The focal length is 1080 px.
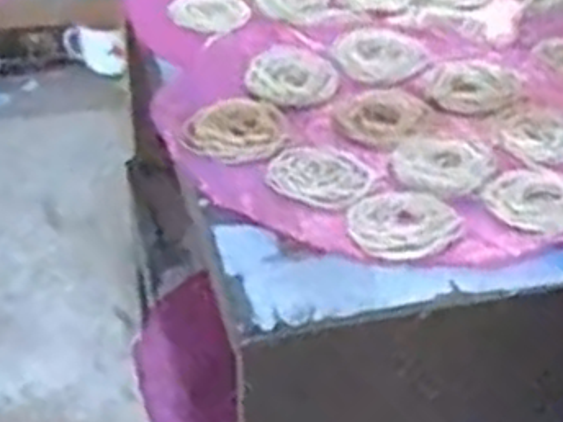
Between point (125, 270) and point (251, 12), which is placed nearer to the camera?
point (251, 12)

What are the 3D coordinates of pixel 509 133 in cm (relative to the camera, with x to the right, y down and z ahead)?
(17.6, -6.0, 82.2)

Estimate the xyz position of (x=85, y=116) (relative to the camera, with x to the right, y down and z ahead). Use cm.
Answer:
(-23.4, -11.3, 130.7)

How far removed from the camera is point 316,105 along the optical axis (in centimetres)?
86.9

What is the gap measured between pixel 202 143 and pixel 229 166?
35mm

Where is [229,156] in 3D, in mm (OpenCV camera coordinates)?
(-38, -40, 795)

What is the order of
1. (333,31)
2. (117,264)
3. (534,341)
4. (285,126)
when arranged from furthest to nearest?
1. (117,264)
2. (333,31)
3. (285,126)
4. (534,341)

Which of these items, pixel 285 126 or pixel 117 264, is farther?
pixel 117 264

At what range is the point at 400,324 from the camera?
675 mm

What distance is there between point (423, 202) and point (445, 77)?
176 millimetres

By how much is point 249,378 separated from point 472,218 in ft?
0.65

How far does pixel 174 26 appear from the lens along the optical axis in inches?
37.34

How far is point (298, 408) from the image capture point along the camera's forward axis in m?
0.70

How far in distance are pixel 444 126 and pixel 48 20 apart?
1.994ft

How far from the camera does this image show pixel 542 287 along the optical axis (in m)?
0.69

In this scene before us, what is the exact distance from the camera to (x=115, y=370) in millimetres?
1521

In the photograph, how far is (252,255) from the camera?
70.8 centimetres

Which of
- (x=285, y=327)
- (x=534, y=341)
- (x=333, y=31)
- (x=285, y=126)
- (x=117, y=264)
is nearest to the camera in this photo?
(x=285, y=327)

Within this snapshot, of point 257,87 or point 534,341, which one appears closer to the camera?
point 534,341

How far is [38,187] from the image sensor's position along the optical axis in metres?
1.36

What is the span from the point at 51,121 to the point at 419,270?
0.72 metres

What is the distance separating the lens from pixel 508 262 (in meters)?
0.70

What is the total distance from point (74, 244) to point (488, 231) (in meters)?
0.78
